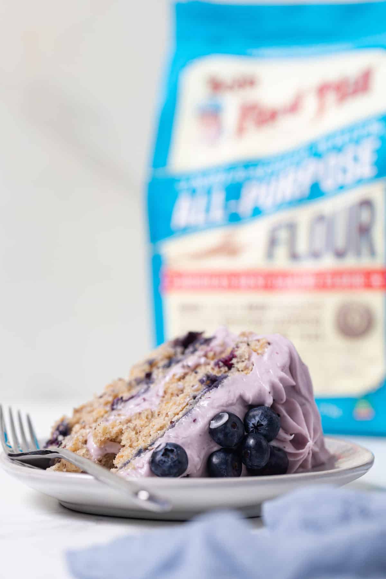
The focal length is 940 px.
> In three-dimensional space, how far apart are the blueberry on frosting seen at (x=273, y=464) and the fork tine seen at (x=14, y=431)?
Approximately 0.130 m.
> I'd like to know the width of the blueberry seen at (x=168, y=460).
Approximately 0.015 m.
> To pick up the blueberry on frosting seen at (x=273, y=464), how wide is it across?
Approximately 0.013 m.
